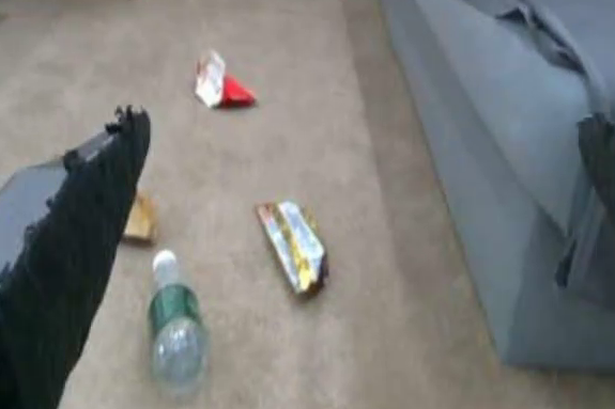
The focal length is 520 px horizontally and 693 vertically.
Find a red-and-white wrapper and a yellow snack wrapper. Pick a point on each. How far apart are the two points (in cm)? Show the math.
Red-and-white wrapper: at (220, 83), depth ≈ 111.1 cm
Yellow snack wrapper: at (293, 247), depth ≈ 75.8 cm
Difference in the image plane ≈ 26.8 cm
Depth difference = 111.1 - 75.8 = 35.3 cm
Distance = sqrt(difference in the image plane^2 + depth difference^2) = sqrt(26.8^2 + 35.3^2) = 44.3 cm
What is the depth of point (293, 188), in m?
0.91
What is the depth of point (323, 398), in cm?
59.5
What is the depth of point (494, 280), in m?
0.67
